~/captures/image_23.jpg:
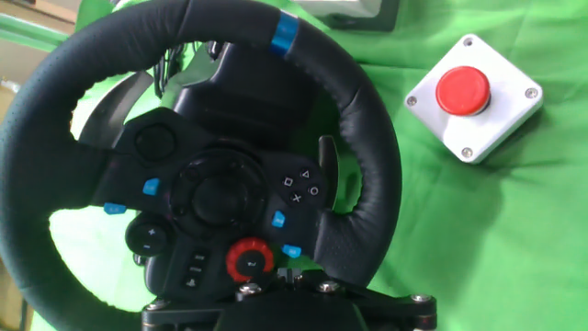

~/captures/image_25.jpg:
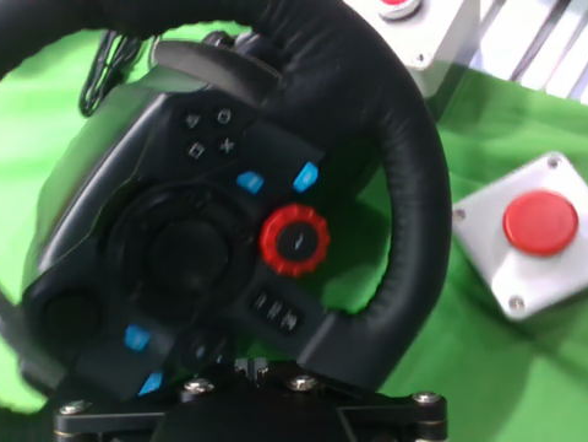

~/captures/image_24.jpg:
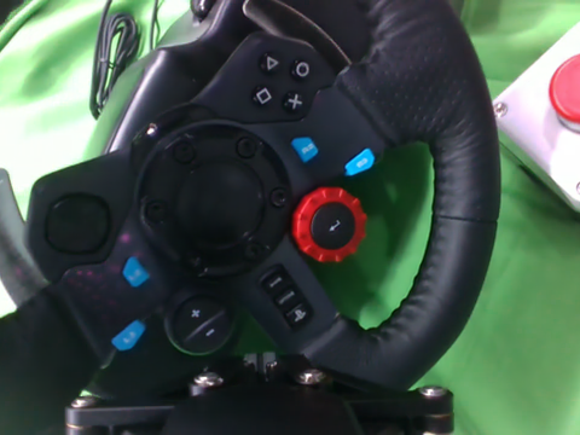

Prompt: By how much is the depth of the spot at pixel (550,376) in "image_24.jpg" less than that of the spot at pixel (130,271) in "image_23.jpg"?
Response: 25.9 centimetres.

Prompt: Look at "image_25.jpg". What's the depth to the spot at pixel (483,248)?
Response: 31.9 centimetres.

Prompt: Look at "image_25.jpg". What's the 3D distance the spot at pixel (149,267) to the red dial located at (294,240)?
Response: 7.3 centimetres.

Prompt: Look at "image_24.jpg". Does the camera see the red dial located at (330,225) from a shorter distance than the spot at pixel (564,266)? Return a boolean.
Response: True

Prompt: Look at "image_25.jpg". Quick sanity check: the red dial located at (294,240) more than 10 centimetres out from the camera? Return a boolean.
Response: True

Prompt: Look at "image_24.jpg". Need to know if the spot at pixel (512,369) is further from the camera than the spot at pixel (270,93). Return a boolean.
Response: True

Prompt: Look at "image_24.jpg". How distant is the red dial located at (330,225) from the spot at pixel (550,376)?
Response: 17.1 centimetres.

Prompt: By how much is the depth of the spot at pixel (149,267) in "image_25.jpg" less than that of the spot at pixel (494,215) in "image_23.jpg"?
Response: 9.2 centimetres.

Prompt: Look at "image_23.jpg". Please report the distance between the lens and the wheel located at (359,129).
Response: 29.9 centimetres.

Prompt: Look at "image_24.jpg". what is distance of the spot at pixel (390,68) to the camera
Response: 24.8 centimetres.

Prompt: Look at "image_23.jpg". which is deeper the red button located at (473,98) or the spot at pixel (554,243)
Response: The spot at pixel (554,243).

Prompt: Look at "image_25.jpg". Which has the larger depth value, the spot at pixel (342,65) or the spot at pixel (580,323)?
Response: The spot at pixel (580,323).

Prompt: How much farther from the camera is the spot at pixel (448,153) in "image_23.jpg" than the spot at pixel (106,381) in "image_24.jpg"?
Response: 13.5 centimetres.

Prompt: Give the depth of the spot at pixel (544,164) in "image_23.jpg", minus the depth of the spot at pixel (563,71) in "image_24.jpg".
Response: 7.9 centimetres.

